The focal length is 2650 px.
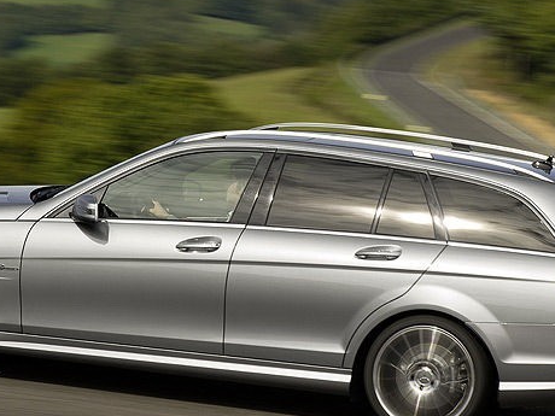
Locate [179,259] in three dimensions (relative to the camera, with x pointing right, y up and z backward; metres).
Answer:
(-0.55, -0.29, -14.76)

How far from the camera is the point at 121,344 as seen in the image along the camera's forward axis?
588 inches

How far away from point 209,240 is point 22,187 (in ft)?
9.48

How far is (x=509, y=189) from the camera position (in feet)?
47.7

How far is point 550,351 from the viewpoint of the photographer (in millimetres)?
14096

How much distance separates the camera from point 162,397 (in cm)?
1534

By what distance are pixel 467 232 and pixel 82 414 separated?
2321 millimetres

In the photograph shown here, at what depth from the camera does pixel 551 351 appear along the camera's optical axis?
14096 mm

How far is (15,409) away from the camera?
14.1 m

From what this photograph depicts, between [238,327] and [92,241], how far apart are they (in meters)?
1.04

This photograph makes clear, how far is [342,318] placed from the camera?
47.4ft

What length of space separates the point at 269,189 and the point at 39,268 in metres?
1.41

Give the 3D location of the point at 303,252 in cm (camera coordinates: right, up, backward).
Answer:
(14, -25, -1454)

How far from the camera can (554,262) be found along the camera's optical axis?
1418 centimetres

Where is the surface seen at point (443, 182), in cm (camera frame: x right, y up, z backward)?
(92, 14, -1469)

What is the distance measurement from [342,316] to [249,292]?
54 centimetres

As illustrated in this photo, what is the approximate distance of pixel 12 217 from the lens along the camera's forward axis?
1542 cm

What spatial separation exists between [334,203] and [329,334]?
0.78m
